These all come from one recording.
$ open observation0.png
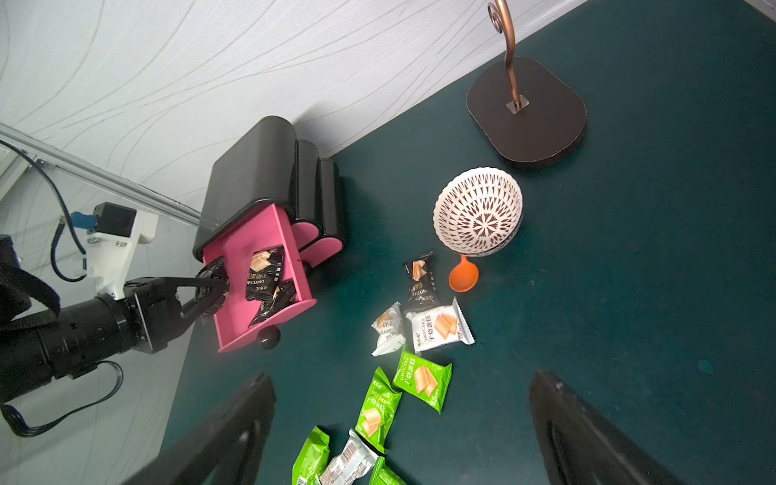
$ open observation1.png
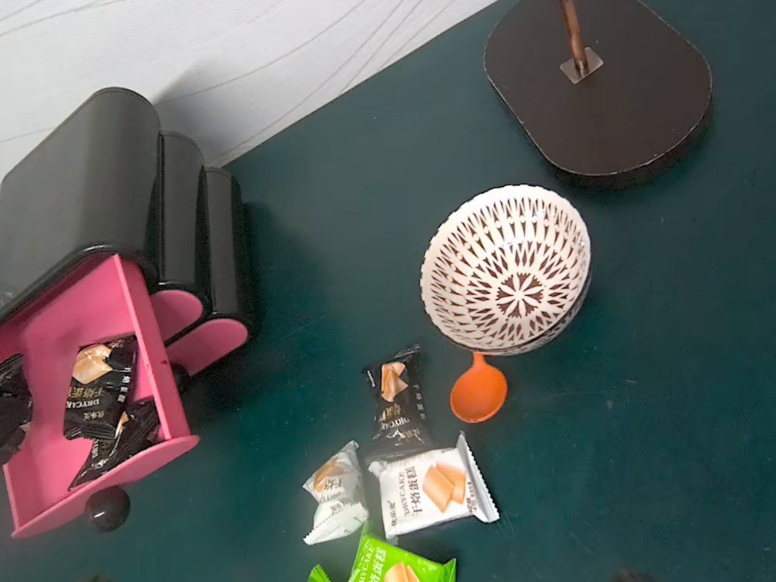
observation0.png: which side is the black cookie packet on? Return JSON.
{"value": "left"}

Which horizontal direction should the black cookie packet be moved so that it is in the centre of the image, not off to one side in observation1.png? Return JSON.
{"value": "right"}

